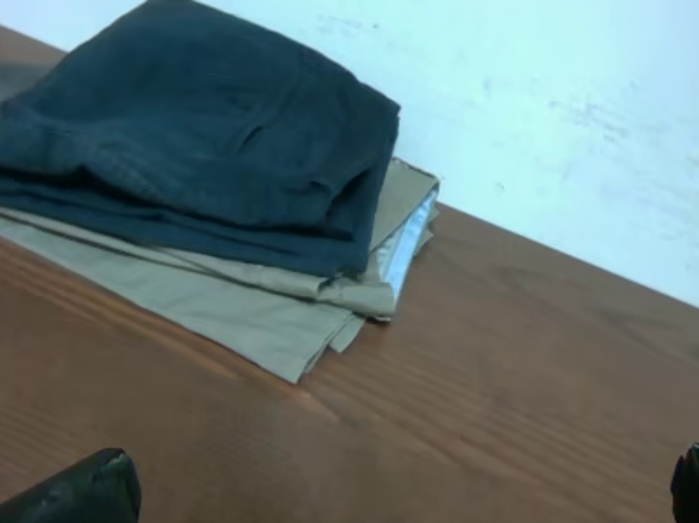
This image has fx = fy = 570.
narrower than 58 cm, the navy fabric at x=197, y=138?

yes

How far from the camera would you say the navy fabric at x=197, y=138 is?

That's 41.1 cm.

